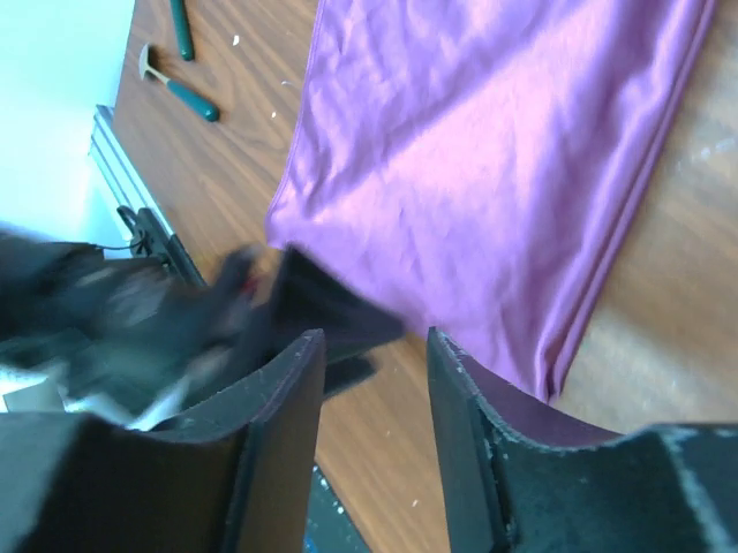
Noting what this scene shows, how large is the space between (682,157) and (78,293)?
252mm

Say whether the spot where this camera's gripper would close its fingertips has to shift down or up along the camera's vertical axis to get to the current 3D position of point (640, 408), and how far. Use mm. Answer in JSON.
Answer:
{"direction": "down", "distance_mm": 40}

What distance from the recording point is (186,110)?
46.0 cm

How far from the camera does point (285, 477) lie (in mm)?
92

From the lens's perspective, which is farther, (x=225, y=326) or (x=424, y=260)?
(x=424, y=260)

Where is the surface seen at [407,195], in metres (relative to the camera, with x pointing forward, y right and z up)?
(0.281, 0.018, 0.055)

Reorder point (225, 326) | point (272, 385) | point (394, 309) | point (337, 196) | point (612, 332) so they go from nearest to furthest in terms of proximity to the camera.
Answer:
point (272, 385) → point (225, 326) → point (612, 332) → point (394, 309) → point (337, 196)

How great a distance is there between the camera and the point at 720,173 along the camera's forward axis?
180 mm

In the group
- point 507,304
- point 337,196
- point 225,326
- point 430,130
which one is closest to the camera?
point 225,326

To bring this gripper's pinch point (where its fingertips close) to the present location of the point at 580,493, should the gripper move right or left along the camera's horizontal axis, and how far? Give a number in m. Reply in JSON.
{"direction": "right", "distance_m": 0.022}

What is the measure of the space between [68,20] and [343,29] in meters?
0.43

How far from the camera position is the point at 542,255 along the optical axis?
0.749 ft

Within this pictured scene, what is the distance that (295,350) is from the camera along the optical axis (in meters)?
0.12

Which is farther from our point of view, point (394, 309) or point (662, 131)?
point (394, 309)

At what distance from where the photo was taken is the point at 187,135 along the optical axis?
0.46m

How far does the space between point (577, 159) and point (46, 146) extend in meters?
0.69

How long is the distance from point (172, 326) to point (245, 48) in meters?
0.30

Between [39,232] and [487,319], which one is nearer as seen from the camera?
[487,319]

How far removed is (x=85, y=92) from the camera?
0.59m

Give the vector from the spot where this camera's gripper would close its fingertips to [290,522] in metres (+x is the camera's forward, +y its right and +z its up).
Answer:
(-0.053, -0.017, -0.033)

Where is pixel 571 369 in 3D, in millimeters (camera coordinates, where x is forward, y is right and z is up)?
(228, 98, -43)

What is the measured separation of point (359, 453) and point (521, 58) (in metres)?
0.28

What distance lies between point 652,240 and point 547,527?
182 mm

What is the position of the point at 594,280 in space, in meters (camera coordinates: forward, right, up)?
(0.213, 0.102, 0.002)

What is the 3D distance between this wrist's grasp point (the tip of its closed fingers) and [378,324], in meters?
0.09

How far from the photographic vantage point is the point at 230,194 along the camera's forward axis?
42.1cm

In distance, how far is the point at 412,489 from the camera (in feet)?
1.01
